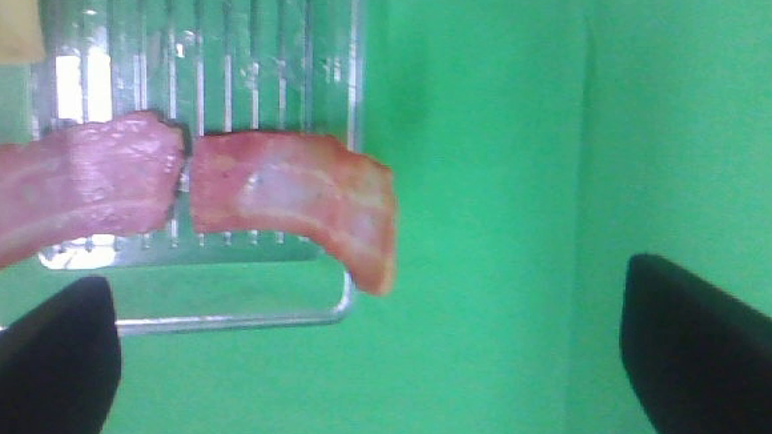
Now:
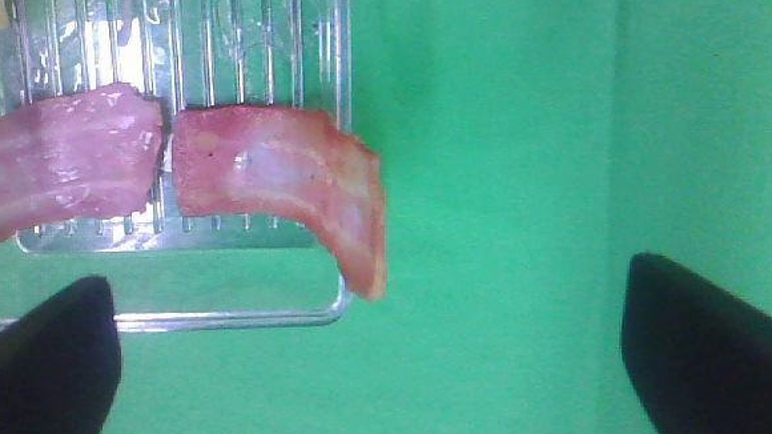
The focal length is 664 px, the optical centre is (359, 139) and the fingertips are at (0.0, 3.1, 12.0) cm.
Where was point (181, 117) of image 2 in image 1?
[201, 142]
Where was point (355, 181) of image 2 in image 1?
[368, 194]
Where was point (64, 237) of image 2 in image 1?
[84, 253]
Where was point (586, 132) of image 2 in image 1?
[558, 156]
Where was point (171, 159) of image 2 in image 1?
[188, 180]
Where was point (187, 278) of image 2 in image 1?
[201, 287]
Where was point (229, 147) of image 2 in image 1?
[243, 169]
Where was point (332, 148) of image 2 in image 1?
[343, 167]
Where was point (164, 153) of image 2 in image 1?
[182, 175]
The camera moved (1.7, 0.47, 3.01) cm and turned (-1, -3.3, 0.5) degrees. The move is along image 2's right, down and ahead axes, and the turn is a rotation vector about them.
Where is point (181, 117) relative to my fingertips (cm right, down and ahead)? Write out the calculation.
Match in image 1: (201, 142)
Lens distortion: small
Without the rotation = (201, 142) rotated by (1, 3.3, -0.5) degrees = (241, 132)
Shift in x = 241 - 181 = 60 px
Pixels from centre = 241 - 359 = -118 px
Depth = (focal length * move right - pixels from centre * move ahead) / shift = (664 * 1.7 - (-118) * 3.01) / 60 = (1128.8 - (-355.18)) / 60 = 1483.98 / 60 = 24.7 cm
Right of the camera = (x - centre x) * depth / focal length = (181 - 359) * 24.7 / 664 = -6.6 cm
Down from the camera = (y - centre y) * depth / focal length = (117 - 139) * 24.7 / 664 = -0.8 cm
From the fingertips = (right, down, depth) - fingertips = (-6.6, -0.8, 24.7) - (0.0, 3.1, 12.0) = (-6.6, -3.9, 12.7) cm
Between the fingers? no
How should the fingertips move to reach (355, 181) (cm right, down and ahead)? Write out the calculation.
Match in image 1: (368, 194)
Lens distortion: small
Without the rotation = (368, 194) rotated by (1, 3.3, -0.5) degrees = (407, 182)
Shift in x = 407 - 355 = 52 px
Pixels from centre = 407 - 359 = 48 px
Depth = (focal length * move right - pixels from centre * move ahead) / shift = (664 * 1.7 - 48 * 3.01) / 52 = (1128.8 - 144.48) / 52 = 984.32 / 52 = 18.9 cm
Right of the camera = (x - centre x) * depth / focal length = (355 - 359) * 18.9 / 664 = -0.1 cm
Down from the camera = (y - centre y) * depth / focal length = (181 - 139) * 18.9 / 664 = 1.2 cm
From the fingertips = (right, down, depth) - fingertips = (-0.1, 1.2, 18.9) - (0.0, 3.1, 12.0) = (-0.1, -1.9, 6.9) cm
Between the fingers? no
